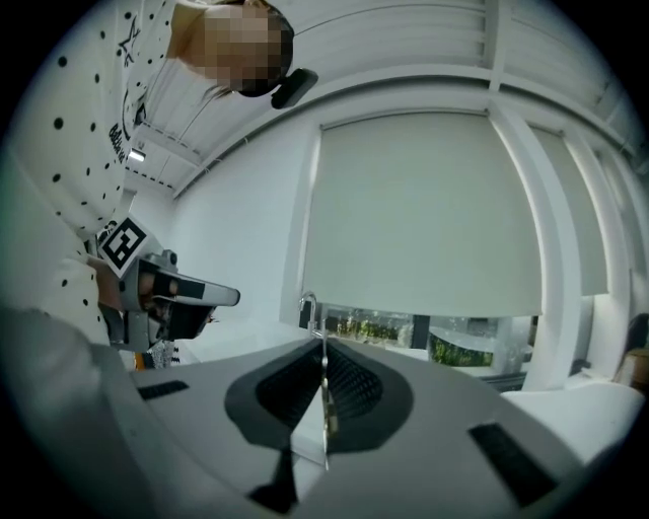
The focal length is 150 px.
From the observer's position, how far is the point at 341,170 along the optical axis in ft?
3.393

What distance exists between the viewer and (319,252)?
99.4cm

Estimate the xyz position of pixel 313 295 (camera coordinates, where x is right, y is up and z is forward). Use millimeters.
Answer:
(-58, -140, 659)

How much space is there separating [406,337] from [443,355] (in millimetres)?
605

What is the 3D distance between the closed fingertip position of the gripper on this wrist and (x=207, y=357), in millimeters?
565

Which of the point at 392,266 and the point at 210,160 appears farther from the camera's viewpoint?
the point at 210,160

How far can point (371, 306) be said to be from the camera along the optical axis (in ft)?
2.651

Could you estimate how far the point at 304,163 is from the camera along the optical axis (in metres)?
1.016

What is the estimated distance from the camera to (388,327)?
39.64 inches

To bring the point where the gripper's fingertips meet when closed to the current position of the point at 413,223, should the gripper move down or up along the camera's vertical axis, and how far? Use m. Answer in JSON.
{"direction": "up", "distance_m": 0.277}

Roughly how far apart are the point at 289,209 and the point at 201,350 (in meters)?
0.871

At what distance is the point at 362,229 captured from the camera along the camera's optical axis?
0.901 meters

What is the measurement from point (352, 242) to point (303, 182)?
0.565m

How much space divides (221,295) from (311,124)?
1539 millimetres

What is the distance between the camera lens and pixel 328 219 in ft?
3.310

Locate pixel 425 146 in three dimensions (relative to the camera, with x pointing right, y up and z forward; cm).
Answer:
(67.7, 80.9, 80.1)

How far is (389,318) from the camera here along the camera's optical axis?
3.322ft

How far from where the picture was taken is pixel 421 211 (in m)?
0.772

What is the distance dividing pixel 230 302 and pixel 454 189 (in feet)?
3.717

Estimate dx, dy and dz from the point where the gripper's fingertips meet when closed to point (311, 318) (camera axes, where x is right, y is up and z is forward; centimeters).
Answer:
(-6.4, -20.1, 57.2)

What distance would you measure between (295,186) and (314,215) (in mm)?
242

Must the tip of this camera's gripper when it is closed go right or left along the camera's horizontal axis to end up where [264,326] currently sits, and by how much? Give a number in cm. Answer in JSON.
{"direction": "left", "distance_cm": 35.1}

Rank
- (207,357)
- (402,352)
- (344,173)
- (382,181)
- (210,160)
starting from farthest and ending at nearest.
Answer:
(210,160) > (344,173) > (382,181) > (402,352) > (207,357)

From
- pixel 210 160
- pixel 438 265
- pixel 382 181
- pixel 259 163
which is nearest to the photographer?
pixel 438 265

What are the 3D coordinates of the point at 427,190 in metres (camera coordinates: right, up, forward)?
(0.597, 0.438, 0.771)

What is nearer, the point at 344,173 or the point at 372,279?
the point at 372,279

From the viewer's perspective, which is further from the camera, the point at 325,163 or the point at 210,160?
the point at 210,160
